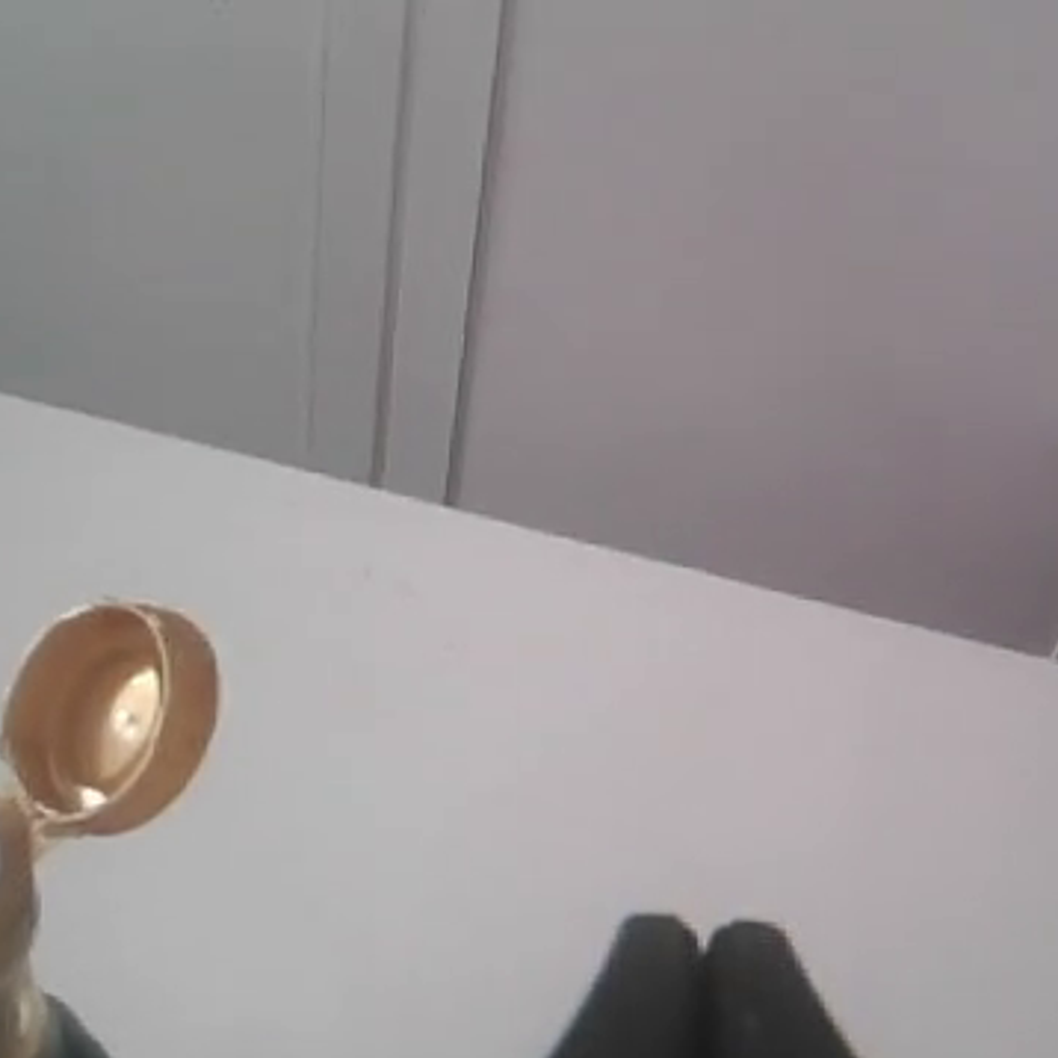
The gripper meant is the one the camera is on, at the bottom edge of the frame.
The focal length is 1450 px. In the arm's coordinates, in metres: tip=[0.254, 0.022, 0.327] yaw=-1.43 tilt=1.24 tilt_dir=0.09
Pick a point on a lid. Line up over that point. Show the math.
Lid: at (110, 707)
Going straight down, the gripper lands: below the picture
Error right in the picture ~ -0.089 m
Error up in the picture ~ 0.115 m
Picture right, in the arm's axes = (cos(yaw), sin(yaw)) = (cos(-1.43), sin(-1.43)) = (0.140, -0.990)
Picture up, in the arm's axes = (-sin(yaw), cos(yaw)) = (0.990, 0.140)
Move = error right * picture right + error up * picture up = -0.089 * (0.140, -0.990) + 0.115 * (0.990, 0.140) = (0.101, 0.104) m
Goal = tip + move = (0.254, 0.022) + (0.101, 0.104) = (0.355, 0.126) m
Distance to move = sqrt(0.101**2 + 0.104**2) = 0.145 m
Already lined up (within 0.02 m)? 0.145 >= 0.02, so no
